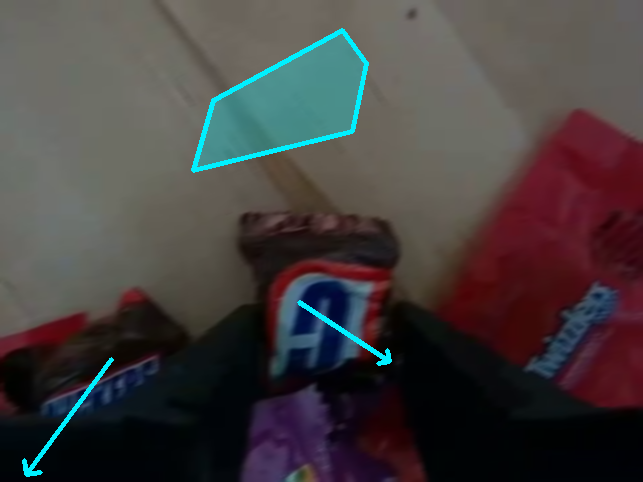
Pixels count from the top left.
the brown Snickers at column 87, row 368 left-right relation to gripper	Left
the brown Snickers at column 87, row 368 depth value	4.2 inches
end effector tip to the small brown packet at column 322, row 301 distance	0.7 inches
